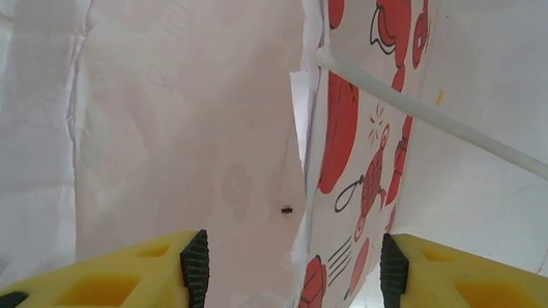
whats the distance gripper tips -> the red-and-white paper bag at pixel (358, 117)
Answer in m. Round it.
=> 0.08 m
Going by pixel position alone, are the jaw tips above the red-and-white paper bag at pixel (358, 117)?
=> no
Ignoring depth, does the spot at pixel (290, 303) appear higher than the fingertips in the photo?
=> no
